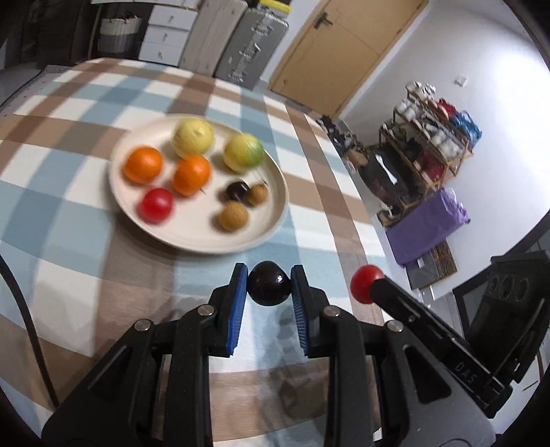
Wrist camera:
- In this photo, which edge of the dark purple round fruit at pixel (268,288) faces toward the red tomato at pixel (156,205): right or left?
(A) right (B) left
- (B)
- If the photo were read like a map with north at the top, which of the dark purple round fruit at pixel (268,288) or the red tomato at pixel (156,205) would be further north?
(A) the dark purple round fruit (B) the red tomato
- (B)
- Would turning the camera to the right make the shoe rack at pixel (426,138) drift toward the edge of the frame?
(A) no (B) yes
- (A)
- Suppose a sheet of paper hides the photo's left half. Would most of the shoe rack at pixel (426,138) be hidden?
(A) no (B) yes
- (A)
